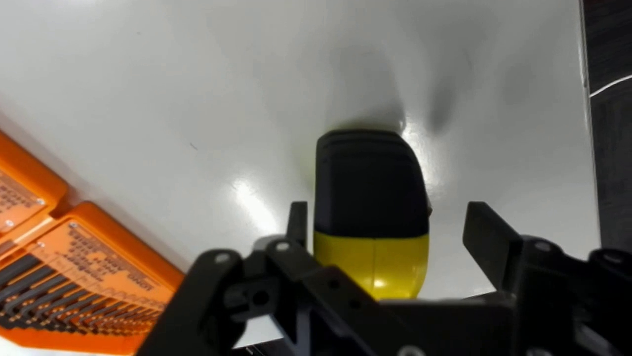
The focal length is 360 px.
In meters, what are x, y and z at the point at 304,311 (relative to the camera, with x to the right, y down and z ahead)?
(-0.004, 0.036, 0.098)

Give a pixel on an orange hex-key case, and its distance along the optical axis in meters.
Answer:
(109, 267), 0.238 meters

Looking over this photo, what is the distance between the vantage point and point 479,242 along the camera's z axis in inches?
5.81

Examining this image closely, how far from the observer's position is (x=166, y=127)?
18.9cm

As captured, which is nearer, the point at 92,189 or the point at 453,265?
the point at 92,189

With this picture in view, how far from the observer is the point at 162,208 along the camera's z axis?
0.736ft

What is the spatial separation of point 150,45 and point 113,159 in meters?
0.074

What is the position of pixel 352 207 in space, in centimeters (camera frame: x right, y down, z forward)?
(1.3, 1.1, 14.1)

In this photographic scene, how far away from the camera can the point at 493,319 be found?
0.090 metres

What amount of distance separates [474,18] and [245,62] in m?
0.100

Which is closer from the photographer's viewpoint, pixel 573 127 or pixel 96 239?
pixel 573 127

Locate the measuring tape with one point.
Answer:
[373, 188]

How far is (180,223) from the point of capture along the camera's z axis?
231mm

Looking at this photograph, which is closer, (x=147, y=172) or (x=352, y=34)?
(x=352, y=34)

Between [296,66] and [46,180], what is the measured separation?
0.158 m

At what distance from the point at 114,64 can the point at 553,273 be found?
192mm

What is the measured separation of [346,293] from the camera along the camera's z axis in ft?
0.295

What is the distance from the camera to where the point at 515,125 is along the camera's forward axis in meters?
0.179

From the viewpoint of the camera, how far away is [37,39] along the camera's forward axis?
0.165m
